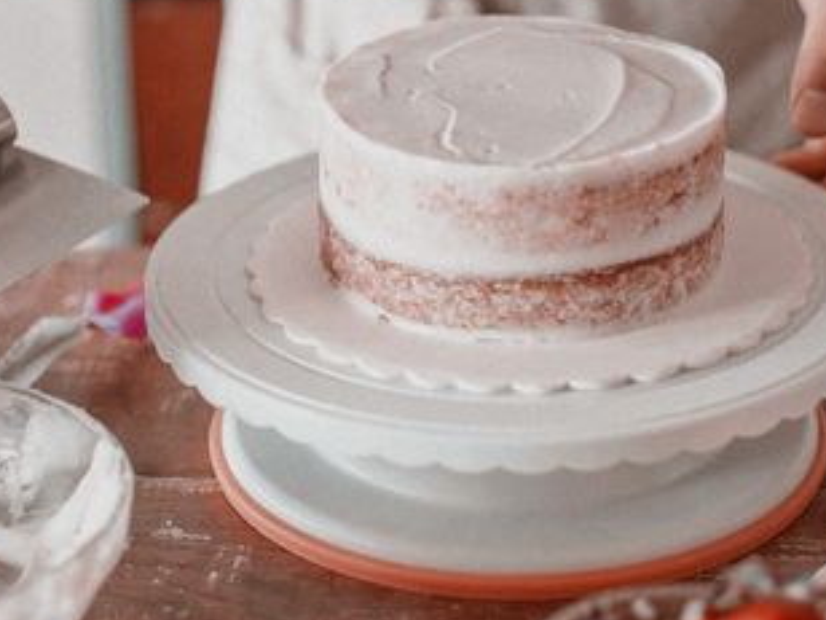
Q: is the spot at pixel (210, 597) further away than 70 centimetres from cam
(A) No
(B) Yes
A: B
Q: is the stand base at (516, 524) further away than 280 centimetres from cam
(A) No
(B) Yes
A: A
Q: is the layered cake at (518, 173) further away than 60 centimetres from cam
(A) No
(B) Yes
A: B
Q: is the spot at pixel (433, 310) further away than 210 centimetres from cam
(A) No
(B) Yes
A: A
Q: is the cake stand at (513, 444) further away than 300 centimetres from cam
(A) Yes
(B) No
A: B
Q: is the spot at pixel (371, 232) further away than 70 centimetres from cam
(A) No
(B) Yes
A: B
